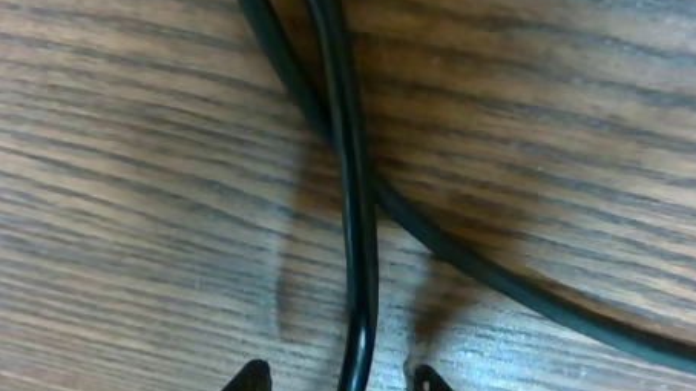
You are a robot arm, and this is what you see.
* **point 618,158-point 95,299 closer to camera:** point 618,158
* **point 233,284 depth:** 10 cm
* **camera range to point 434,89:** 8 cm
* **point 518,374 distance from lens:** 10 cm
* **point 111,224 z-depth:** 10 cm
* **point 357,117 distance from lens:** 8 cm
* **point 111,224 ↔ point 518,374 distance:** 9 cm
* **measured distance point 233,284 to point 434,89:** 5 cm
